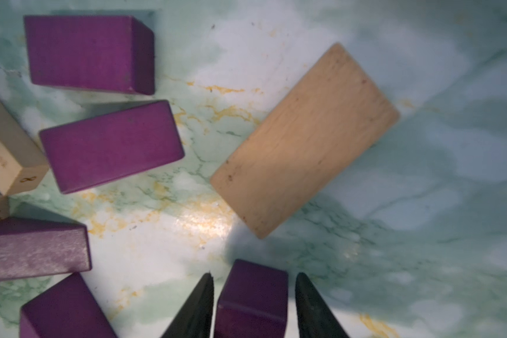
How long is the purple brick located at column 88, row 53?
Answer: The real-world length of the purple brick located at column 88, row 53 comes to approximately 6.2 cm.
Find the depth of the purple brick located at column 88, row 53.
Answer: The camera is separated from the purple brick located at column 88, row 53 by 9.1 cm.
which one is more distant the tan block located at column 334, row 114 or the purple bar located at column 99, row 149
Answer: In terms of distance to the camera, between the tan block located at column 334, row 114 and the purple bar located at column 99, row 149 the larger belongs to the purple bar.
